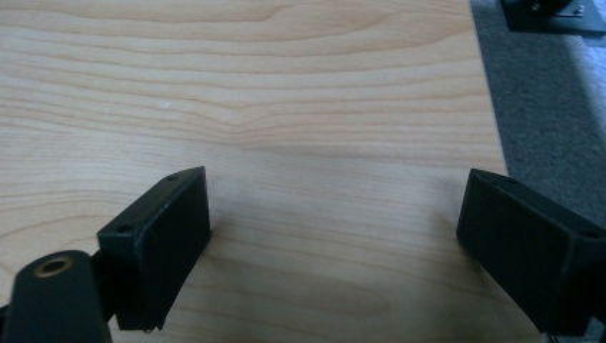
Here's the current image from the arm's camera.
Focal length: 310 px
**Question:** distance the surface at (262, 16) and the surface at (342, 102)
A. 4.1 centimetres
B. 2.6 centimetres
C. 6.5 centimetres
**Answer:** C

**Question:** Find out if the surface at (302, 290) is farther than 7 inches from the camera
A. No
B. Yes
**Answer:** A

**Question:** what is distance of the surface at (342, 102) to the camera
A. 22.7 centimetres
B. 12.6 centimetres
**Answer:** B

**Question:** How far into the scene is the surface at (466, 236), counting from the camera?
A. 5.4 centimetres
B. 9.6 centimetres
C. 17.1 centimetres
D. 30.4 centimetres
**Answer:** B

